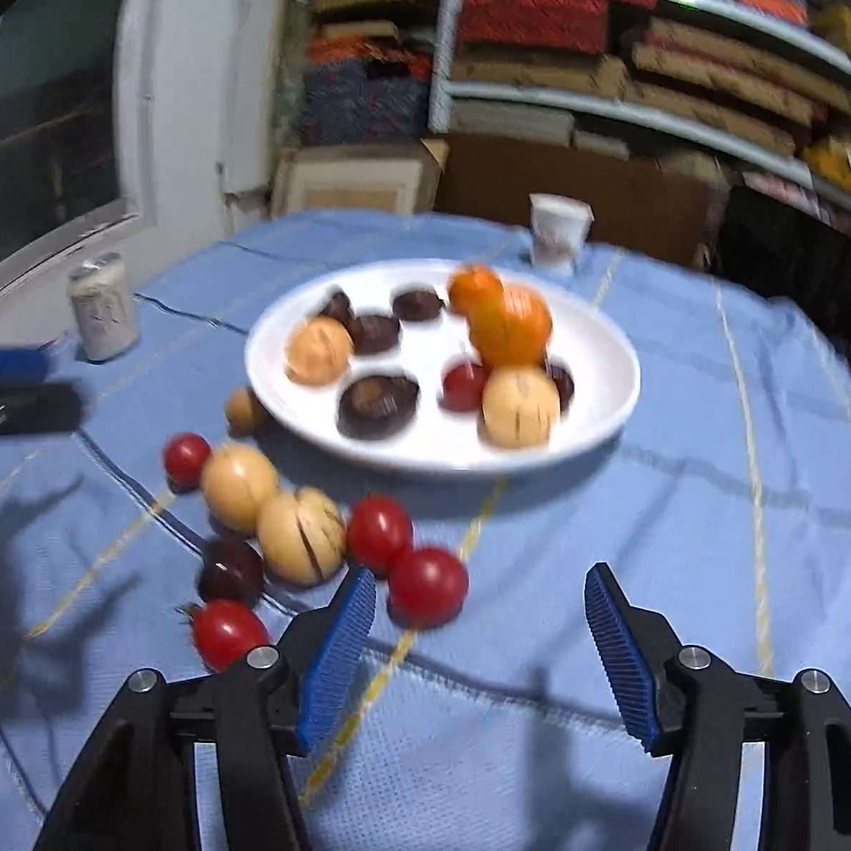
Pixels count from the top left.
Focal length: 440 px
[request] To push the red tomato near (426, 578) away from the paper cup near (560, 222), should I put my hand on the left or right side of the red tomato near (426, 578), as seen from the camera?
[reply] right
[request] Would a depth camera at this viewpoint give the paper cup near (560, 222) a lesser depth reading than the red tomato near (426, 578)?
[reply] no
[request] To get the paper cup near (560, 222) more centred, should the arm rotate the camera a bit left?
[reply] no
